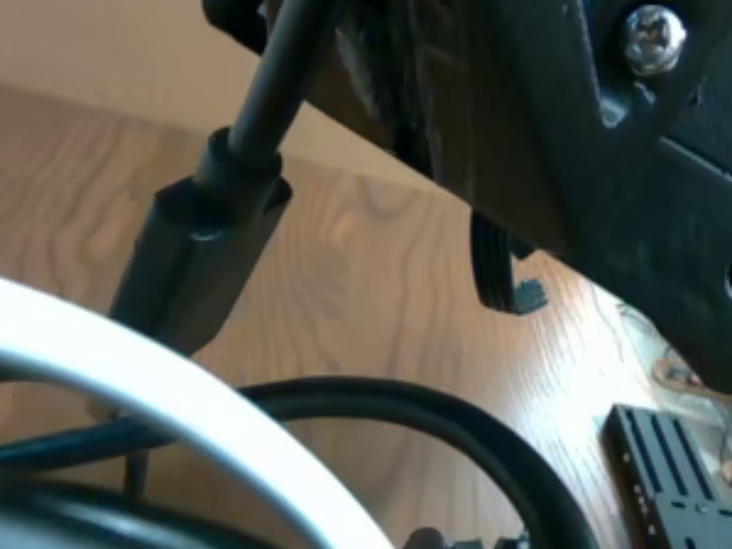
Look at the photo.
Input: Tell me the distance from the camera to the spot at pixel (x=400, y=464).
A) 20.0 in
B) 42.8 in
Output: A)
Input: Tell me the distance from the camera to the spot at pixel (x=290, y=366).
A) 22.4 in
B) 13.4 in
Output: A)
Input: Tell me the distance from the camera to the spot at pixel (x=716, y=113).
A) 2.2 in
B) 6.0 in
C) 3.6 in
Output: C)
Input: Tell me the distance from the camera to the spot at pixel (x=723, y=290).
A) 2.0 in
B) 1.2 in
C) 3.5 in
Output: C)
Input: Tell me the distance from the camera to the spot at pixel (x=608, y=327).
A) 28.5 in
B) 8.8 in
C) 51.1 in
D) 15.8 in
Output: A)
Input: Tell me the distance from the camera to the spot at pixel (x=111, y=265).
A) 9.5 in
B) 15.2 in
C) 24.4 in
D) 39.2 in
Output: C)
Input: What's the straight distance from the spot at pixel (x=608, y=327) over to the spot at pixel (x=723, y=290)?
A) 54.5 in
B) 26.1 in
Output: B)
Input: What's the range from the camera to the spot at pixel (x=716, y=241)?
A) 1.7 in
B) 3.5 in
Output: B)
